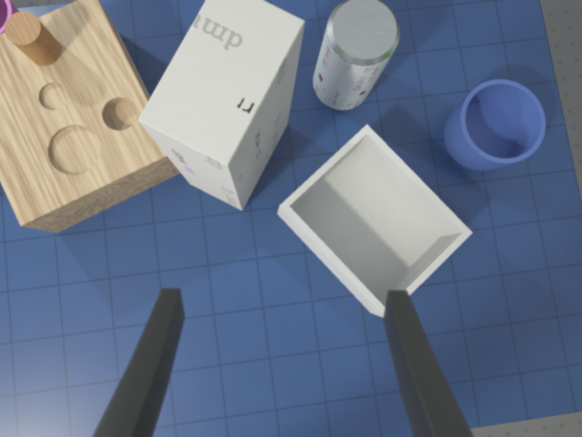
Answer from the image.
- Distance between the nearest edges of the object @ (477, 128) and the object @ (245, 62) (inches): 7 inches
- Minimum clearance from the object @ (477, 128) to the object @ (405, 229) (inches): 3 inches
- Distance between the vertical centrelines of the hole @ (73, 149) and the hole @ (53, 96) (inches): 2 inches
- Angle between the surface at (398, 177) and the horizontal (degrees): 90°
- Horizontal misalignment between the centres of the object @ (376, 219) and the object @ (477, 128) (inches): 7 inches
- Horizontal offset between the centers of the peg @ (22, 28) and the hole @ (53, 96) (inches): 2 inches
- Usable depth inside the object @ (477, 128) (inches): 2 inches
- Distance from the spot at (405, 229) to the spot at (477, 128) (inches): 6 inches
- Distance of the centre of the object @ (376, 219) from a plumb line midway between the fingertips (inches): 5 inches
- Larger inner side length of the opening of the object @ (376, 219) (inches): 5 inches
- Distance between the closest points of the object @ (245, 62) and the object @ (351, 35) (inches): 2 inches
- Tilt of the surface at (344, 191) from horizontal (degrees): 0°
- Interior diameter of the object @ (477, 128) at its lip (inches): 3 inches
